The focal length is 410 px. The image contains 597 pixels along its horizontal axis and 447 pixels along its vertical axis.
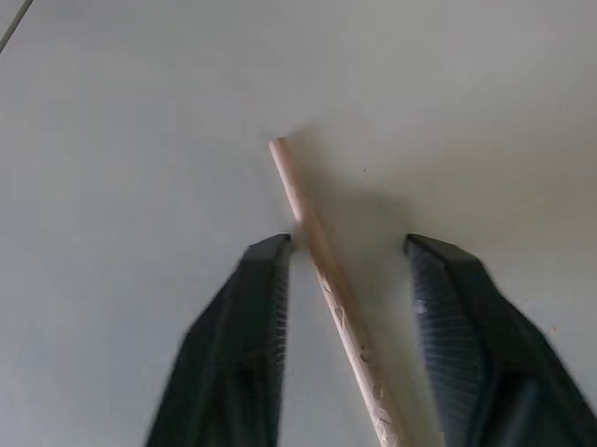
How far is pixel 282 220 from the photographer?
104 mm

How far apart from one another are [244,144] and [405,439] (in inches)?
3.16

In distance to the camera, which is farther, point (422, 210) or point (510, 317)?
point (422, 210)

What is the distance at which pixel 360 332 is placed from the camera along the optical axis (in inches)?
3.82

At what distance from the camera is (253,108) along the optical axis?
0.351ft

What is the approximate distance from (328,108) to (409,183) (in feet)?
0.092

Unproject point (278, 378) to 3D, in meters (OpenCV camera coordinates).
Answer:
(-0.004, 0.031, 0.084)

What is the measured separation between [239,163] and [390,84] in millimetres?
43

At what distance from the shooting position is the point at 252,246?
0.107 meters

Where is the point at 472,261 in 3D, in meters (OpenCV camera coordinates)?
(0.037, 0.008, 0.087)

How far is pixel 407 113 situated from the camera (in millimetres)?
101

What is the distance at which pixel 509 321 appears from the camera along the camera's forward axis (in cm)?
6.7

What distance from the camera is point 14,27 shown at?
0.409 ft

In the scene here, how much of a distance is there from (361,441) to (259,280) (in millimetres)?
45

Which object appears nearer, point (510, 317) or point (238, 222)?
point (510, 317)

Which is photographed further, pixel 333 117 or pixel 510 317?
pixel 333 117

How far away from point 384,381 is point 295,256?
3.6 cm

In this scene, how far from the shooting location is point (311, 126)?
10.5 cm

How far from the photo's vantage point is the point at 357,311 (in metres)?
0.098

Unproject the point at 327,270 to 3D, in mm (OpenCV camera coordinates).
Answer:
(7, 11, 100)
